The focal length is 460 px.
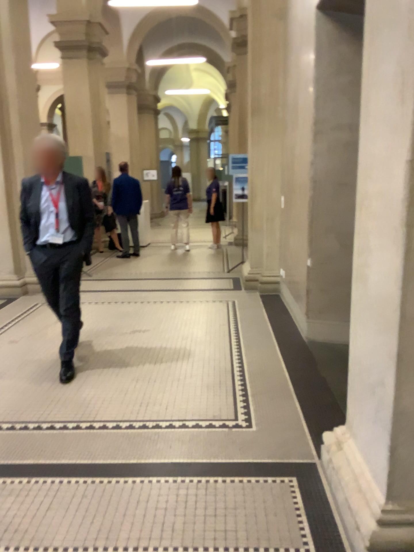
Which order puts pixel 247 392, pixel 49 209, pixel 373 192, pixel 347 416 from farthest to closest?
1. pixel 49 209
2. pixel 247 392
3. pixel 347 416
4. pixel 373 192

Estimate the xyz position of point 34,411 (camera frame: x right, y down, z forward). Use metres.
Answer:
(-1.09, 0.90, 2.90)

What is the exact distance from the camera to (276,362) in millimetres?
3588

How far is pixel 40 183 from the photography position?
3.29 metres

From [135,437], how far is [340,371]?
1671 millimetres

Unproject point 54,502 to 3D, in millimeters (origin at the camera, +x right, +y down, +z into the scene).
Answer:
(-692, 1057, 2070)

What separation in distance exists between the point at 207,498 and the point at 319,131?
111 inches

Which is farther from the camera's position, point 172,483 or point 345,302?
point 345,302

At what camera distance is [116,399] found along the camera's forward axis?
3.06 metres

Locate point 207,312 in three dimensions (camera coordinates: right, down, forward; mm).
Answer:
(10, 460, 4898)

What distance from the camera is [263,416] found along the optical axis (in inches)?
110

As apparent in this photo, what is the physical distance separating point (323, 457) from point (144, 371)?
1.68 meters

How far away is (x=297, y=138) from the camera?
3822 mm

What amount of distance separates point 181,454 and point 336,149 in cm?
264

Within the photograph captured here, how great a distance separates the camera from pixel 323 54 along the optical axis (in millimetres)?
3574

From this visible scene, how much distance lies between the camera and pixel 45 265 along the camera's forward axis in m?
3.40

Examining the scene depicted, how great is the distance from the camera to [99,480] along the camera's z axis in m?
2.22

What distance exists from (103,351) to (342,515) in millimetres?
2555

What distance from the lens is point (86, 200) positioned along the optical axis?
135 inches

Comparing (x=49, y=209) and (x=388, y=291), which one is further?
(x=49, y=209)

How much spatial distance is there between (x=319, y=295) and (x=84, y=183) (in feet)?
7.09

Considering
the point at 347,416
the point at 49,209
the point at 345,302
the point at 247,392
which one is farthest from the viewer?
the point at 345,302

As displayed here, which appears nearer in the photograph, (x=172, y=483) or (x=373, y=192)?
(x=373, y=192)
